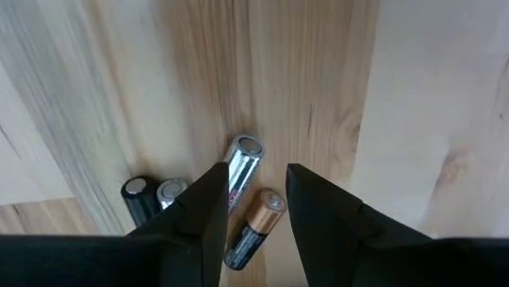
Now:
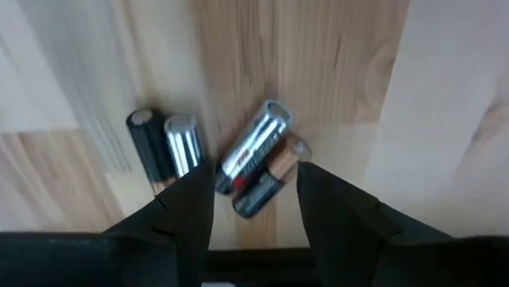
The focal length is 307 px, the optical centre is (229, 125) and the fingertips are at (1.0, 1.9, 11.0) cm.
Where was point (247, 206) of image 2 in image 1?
[235, 259]
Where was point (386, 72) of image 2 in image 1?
[354, 136]
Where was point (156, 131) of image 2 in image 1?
[150, 198]
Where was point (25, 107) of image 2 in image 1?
[20, 180]
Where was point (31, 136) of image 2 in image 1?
[25, 206]
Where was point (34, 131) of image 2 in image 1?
[28, 202]
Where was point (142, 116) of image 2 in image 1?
[136, 186]
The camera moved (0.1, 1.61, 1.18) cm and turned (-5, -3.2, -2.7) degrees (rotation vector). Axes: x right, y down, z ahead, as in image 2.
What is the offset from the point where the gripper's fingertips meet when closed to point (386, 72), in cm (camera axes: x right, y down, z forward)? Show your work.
Match in image 1: (354, 136)
Lens distortion: small
Corrected for the turn = (354, 136) rotated by (5, 3.2, 2.7) degrees = (374, 116)
Parallax in y = 116 - 72 = 44 px
Pixels from centre = 116 - 125 = -9 px
Depth = (focal length · move down - pixels from centre · move ahead) / parallax = (307 · 1.61 - (-9) · 1.18) / 44 = (494.27 - (-10.62)) / 44 = 504.89 / 44 = 11.5 cm
Right of the camera = (x - centre x) · depth / focal length = (386 - 229) · 11.5 / 307 = 5.9 cm
Down from the camera = (y - centre y) · depth / focal length = (72 - 125) · 11.5 / 307 = -2.0 cm
From the fingertips = (right, down, depth) - fingertips = (5.9, -2.0, 11.5) - (1.0, 1.9, 11.0) = (4.9, -3.9, 0.5) cm
Would the fingertips close on that exact spot? no
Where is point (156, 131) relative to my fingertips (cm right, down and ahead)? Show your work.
Match in image 1: (150, 198)
Lens distortion: small
Corrected for the turn = (150, 198) rotated by (5, 3.2, 2.7) degrees = (167, 166)
Parallax in y = 166 - 131 = 35 px
Pixels from centre = 166 - 125 = 41 px
Depth = (focal length · move down - pixels from centre · move ahead) / parallax = (307 · 1.61 - 41 · 1.18) / 35 = (494.27 - 48.38) / 35 = 445.89 / 35 = 12.7 cm
Right of the camera = (x - centre x) · depth / focal length = (156 - 229) · 12.7 / 307 = -3.0 cm
Down from the camera = (y - centre y) · depth / focal length = (131 - 125) · 12.7 / 307 = 0.2 cm
From the fingertips = (right, down, depth) - fingertips = (-3.0, 0.2, 12.7) - (1.0, 1.9, 11.0) = (-4.0, -1.7, 1.7) cm
Would the fingertips close on that exact spot? no
